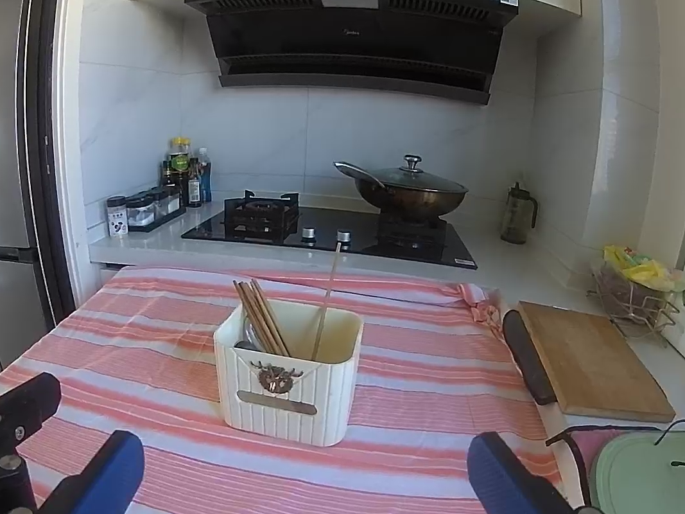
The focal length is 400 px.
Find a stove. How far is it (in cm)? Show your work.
Position in the image: (269, 220)
Endpoints: (218, 213), (461, 239)
Size in the image = √((461 - 218)² + (239 - 213)²) = 244 px
Actual size ≈ 70.9 cm
Depth = focal length × actual size / size in the image = 400 × 70.9 / 244 = 116.2 cm
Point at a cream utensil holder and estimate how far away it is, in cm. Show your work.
Position in the image: (298, 400)
Endpoints: (216, 360), (355, 381)
Size in the image = √((355 - 216)² + (381 - 360)²) = 141 px
Actual size ≈ 15.9 cm
Depth = focal length × actual size / size in the image = 400 × 15.9 / 141 = 45.1 cm
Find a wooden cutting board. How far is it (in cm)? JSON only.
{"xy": [598, 377], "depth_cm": 45.9}
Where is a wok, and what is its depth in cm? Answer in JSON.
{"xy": [405, 191], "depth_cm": 90.8}
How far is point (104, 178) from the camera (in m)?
0.96
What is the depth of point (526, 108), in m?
1.05
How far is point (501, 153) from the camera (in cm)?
114.4
